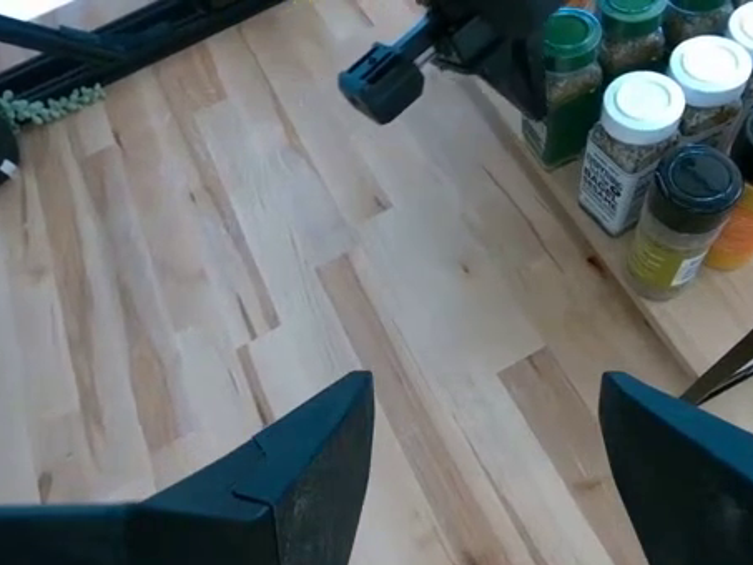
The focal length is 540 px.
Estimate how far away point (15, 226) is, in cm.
53.6
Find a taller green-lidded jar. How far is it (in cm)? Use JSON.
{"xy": [634, 39], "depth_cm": 33.9}
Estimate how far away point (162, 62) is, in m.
0.615
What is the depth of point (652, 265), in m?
0.331
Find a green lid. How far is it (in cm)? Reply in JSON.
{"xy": [570, 30], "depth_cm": 33.3}
